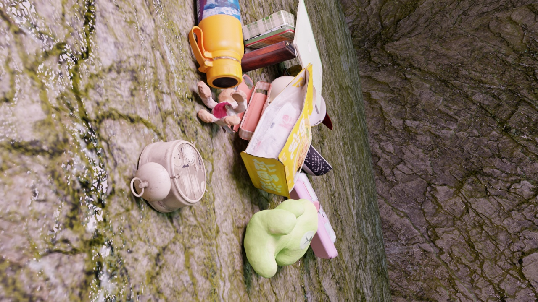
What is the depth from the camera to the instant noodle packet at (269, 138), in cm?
73.9
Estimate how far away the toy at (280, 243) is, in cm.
72.1
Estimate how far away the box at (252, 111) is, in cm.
75.7
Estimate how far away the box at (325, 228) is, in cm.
93.8
